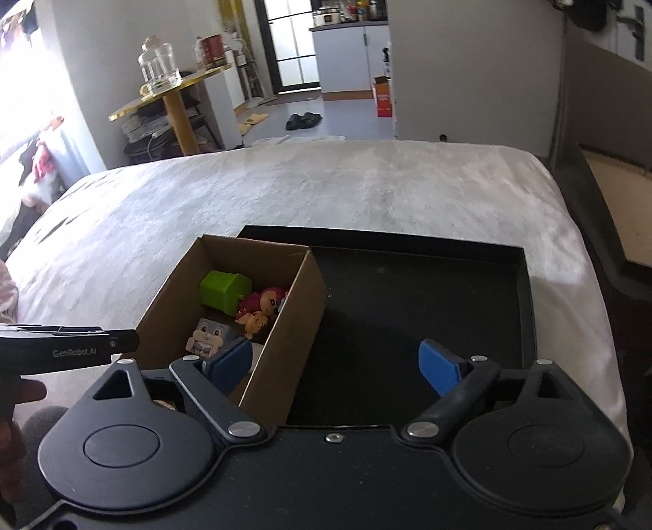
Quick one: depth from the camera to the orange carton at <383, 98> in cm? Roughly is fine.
About 182 centimetres
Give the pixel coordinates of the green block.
<222, 290>
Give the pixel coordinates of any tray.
<428, 294>
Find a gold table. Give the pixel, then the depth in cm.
<175, 102>, 91 centimetres
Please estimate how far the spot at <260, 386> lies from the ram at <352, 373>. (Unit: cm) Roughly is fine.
I don't see the ram anywhere in the frame.
